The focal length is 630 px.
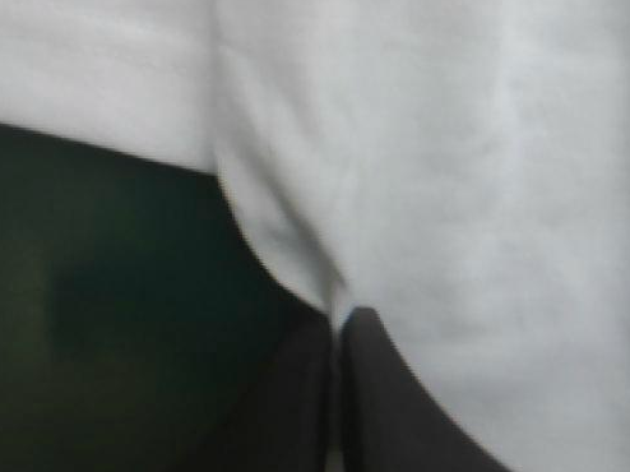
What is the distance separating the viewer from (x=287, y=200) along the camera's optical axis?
0.113m

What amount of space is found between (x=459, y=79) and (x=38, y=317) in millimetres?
89

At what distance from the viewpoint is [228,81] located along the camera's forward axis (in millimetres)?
111

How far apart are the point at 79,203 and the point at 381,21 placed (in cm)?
6.4

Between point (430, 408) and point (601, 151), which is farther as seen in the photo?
point (601, 151)

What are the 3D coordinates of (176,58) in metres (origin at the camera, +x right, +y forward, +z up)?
(-0.025, 0.111, 0.032)

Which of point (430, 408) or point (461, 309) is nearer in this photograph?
point (430, 408)

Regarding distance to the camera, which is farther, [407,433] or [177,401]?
[177,401]

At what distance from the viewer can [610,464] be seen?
13.0 cm

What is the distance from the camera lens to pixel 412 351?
0.393 feet

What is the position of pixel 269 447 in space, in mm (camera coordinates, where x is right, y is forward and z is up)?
(-5, 75, -24)

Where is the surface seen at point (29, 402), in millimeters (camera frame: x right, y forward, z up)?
(-53, 123, -31)

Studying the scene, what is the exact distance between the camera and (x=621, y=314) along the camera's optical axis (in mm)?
124

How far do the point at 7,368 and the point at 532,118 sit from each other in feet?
0.353

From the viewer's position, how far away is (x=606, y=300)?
0.403 ft

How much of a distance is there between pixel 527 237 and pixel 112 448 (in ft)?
0.291

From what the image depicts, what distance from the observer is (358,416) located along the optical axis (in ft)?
0.275

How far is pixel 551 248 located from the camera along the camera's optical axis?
0.393 ft

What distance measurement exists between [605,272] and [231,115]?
77 mm

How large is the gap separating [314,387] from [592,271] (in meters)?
0.064

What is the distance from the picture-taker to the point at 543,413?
126mm
